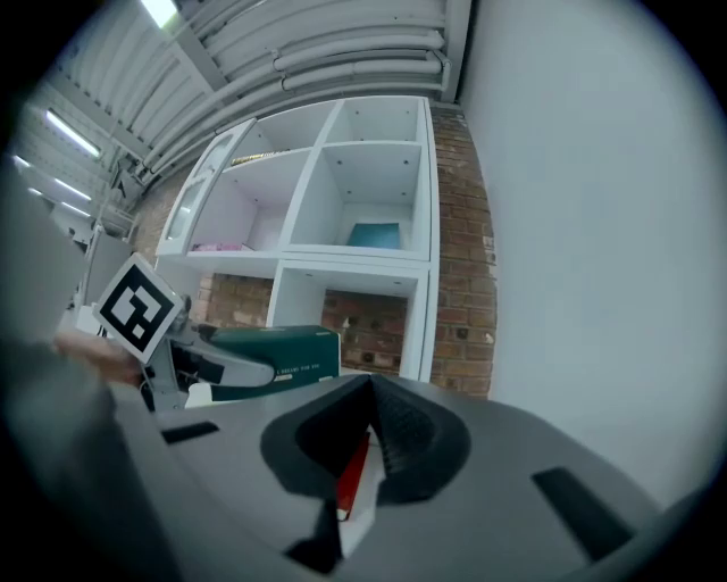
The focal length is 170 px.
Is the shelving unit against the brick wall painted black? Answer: No, the shelving unit is white.
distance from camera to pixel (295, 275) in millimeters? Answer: 361mm
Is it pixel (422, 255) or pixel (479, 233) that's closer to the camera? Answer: Pixel (422, 255)
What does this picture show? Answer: A fisheye view from a gripper shows a white shelving unit against a brick wall, with a dark green book-like item and a square black-and-white marker in front of it.
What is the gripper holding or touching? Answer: Something red and white can be seen between the gripper's dark fingers, but it isn't clear what it is or whether it is being held.
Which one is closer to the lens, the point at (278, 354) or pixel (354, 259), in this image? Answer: The point at (278, 354)
